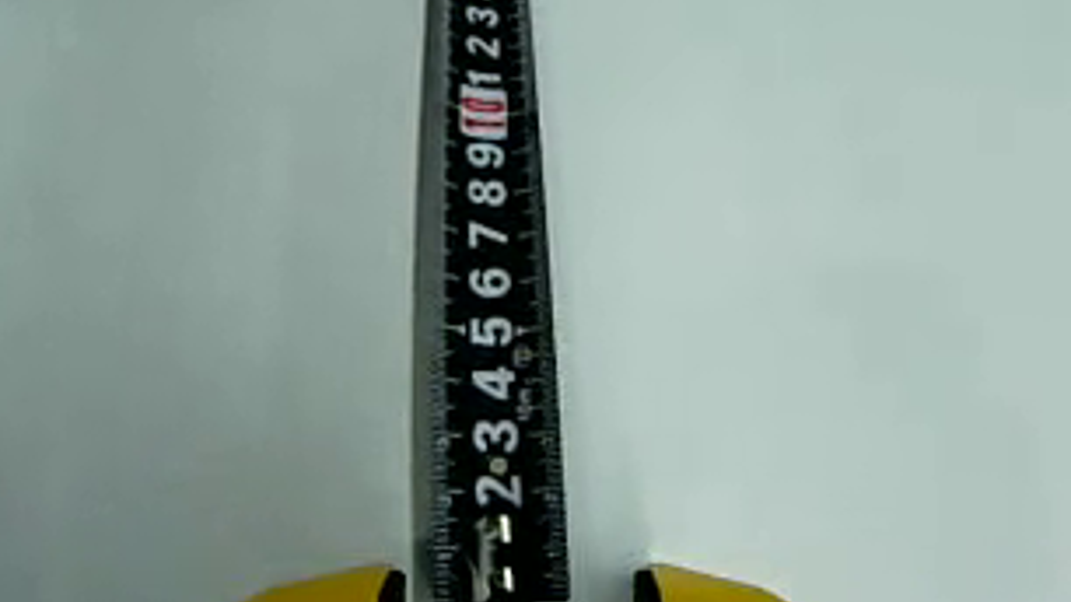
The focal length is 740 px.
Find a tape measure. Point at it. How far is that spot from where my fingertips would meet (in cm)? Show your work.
Where the fingertips would meet: at (539, 543), depth ≈ 12.5 cm
Tape measure: at (484, 225), depth ≈ 14.5 cm
Forward = object depth - fingertip depth = 14.5 - 12.5 = 2.0 cm
Right of the fingertips ≈ -1.0 cm
Down from the fingertips ≈ -5.8 cm
Straight-line distance = √(forward² + right² + down²) = √(2.0² + (-1.0)² + (-5.8)²) = 6.2 cm
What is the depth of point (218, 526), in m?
0.12
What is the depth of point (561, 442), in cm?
13.6
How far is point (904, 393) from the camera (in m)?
0.14
